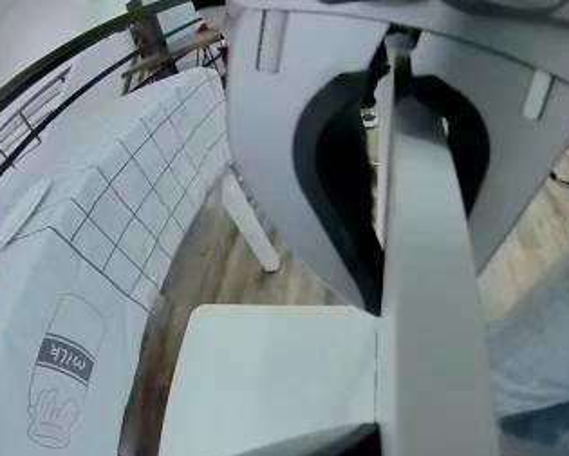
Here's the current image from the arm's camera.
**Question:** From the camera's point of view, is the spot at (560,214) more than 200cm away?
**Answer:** No.

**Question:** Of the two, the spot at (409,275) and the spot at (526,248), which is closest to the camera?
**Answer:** The spot at (409,275).

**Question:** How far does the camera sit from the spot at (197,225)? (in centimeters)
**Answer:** 147.6cm.

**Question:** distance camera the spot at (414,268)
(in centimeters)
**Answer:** 6.6cm.

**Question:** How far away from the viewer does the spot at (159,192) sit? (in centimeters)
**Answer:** 54.4cm.

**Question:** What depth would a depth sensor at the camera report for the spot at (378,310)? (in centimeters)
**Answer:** 10.3cm.

